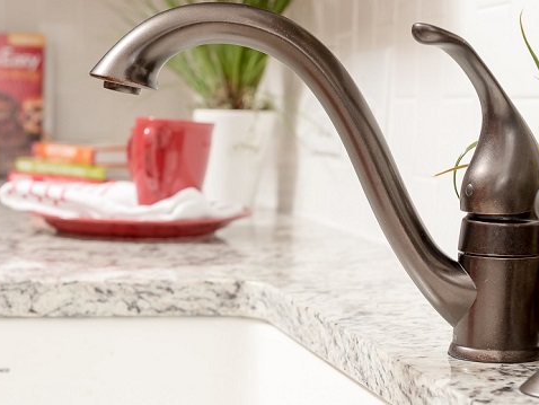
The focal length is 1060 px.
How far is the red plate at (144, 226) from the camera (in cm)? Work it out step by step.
Opposite edges: (37, 215), (251, 213)
Actual size ≈ 27.4 cm
Size in the image = √((251 − 37)² + (215 − 213)²) = 214 px
Depth = focal length × actual size ÷ size in the image = 1060 × 27.4 ÷ 214 = 135.7 cm
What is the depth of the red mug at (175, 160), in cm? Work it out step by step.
Opposite edges: (150, 117), (150, 204)
Actual size ≈ 11.8 cm
Size in the image = 204 − 117 = 87 px
Depth = focal length × actual size ÷ size in the image = 1060 × 11.8 ÷ 87 = 143.8 cm
